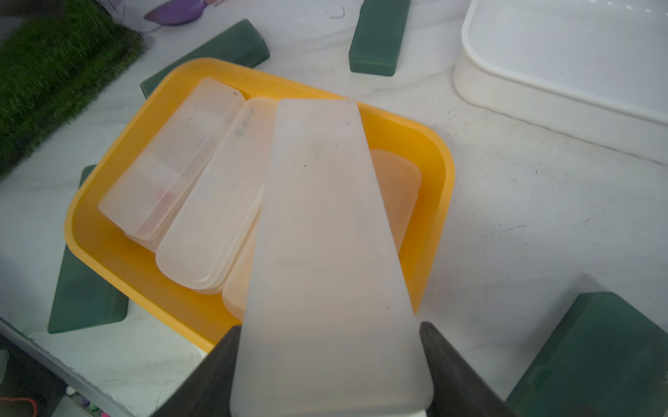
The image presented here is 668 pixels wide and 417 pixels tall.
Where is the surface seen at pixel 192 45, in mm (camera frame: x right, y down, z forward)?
(-243, -263, 415)

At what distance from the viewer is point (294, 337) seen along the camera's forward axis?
0.275ft

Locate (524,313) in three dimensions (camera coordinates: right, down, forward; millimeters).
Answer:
(192, 102, 231)

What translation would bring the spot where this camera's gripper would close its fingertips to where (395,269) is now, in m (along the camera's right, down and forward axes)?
(0.028, -0.024, 0.006)

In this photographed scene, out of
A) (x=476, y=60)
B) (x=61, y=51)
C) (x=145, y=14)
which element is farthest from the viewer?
(x=145, y=14)

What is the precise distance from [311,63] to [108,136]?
34.2cm

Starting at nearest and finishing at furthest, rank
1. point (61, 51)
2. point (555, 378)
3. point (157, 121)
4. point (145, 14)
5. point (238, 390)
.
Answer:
point (238, 390), point (555, 378), point (157, 121), point (61, 51), point (145, 14)

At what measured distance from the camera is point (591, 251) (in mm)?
241

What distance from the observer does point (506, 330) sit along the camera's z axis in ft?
0.750

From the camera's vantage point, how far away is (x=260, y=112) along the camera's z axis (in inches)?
11.12

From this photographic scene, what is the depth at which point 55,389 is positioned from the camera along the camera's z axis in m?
0.258

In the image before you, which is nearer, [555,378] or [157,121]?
[555,378]

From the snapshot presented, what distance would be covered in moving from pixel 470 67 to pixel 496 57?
106 mm

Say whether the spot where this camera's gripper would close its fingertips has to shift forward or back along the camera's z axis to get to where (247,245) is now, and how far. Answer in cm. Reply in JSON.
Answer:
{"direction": "forward", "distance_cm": 14.5}

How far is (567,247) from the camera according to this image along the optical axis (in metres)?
0.245

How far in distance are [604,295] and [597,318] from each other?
0.023 meters

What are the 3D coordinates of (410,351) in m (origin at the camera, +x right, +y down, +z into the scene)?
(0.028, 0.048, 0.081)

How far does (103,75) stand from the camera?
15.57 inches

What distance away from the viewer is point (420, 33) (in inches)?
14.11

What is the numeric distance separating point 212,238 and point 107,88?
0.386 meters

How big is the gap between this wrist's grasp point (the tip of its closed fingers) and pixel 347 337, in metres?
0.014

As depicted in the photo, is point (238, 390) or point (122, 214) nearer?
point (238, 390)

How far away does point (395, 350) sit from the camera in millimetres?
81

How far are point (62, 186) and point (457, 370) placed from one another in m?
0.527

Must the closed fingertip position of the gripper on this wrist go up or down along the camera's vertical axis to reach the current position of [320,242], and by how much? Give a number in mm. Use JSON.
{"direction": "up", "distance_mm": 34}

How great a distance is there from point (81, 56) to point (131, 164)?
0.890ft

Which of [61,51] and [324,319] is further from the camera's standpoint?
[61,51]
